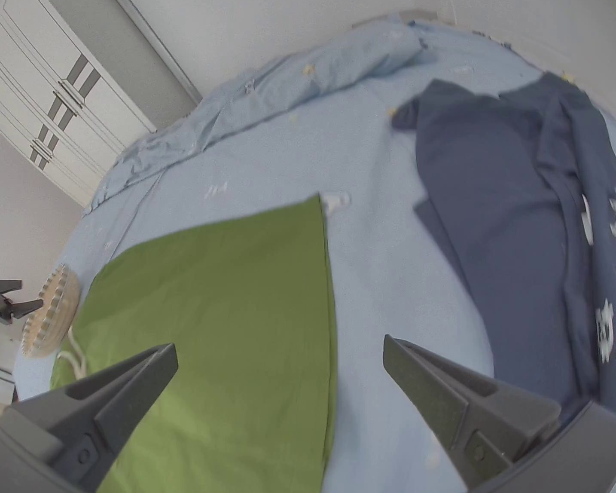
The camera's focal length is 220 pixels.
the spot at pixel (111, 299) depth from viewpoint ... 27.7 centimeters
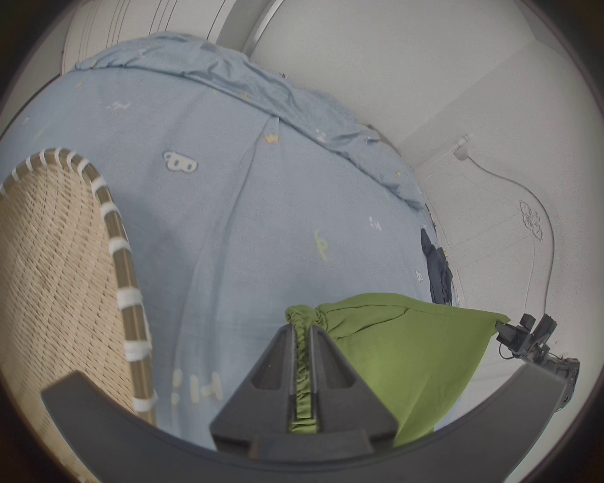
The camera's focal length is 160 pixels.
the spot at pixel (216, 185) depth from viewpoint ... 18.9 centimeters
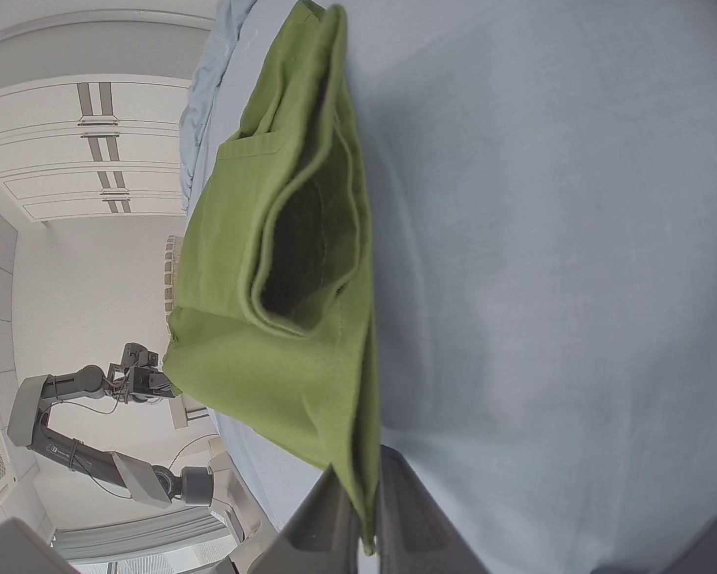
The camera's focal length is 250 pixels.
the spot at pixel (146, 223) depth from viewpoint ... 199.8 centimeters
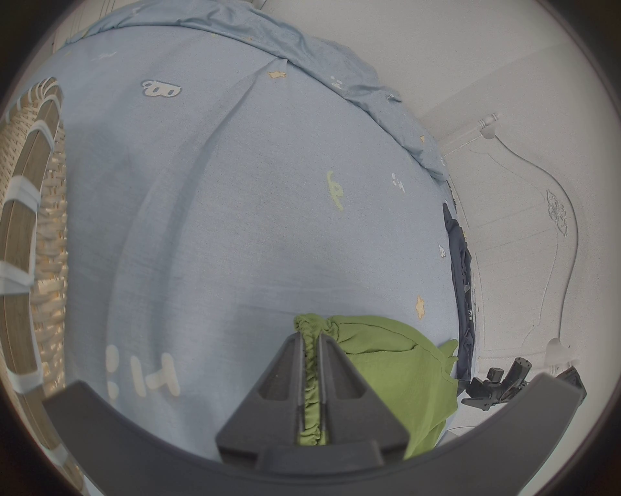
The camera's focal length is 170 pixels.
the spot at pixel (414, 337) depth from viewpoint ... 17.2 centimeters
